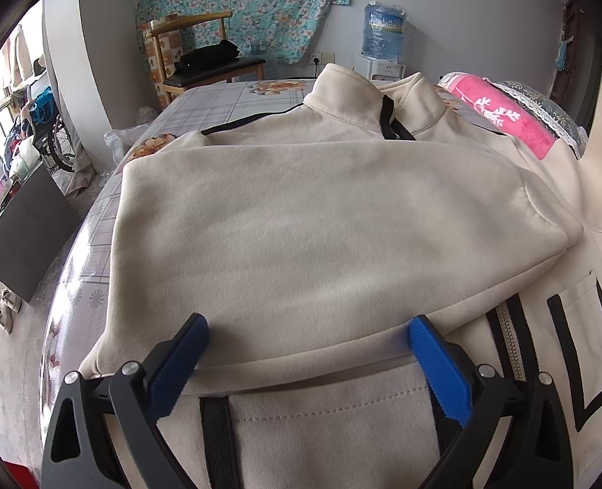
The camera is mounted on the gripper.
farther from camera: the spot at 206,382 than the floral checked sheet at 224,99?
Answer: No
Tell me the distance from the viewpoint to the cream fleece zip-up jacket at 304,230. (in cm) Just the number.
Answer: 14.6
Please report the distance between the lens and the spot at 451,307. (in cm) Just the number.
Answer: 10.6
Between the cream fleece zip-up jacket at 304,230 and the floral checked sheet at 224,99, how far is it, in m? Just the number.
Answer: 0.313
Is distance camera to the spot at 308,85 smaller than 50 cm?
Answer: Yes
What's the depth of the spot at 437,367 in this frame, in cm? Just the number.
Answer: 7.3
